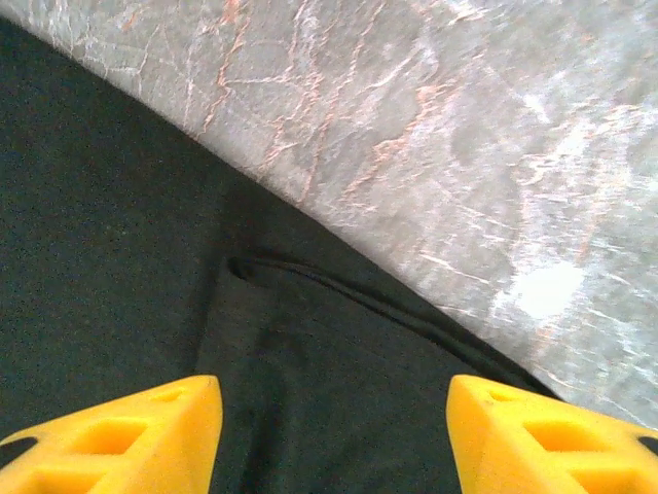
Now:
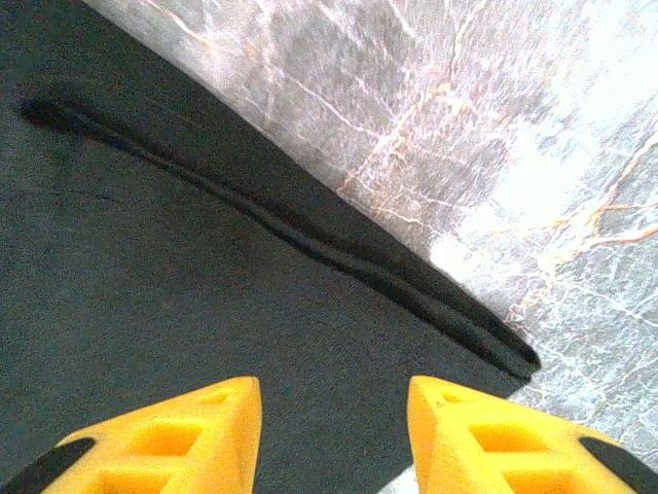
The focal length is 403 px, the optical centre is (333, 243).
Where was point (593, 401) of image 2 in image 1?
out of view
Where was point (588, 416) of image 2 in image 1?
out of view
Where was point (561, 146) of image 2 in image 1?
out of view
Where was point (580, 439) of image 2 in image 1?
on the gripper
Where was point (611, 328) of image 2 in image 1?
out of view
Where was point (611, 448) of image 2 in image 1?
on the gripper
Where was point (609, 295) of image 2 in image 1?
out of view
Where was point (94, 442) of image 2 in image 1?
on the gripper
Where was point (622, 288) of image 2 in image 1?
out of view
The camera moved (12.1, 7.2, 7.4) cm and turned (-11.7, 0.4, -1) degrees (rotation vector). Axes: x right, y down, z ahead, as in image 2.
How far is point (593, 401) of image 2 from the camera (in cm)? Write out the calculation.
In image 1: out of view, so can't triangulate
Depth by eye ~ 13.8 cm
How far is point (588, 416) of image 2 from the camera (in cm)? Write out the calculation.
In image 1: out of view, so can't triangulate
Depth by eye ~ 14.1 cm
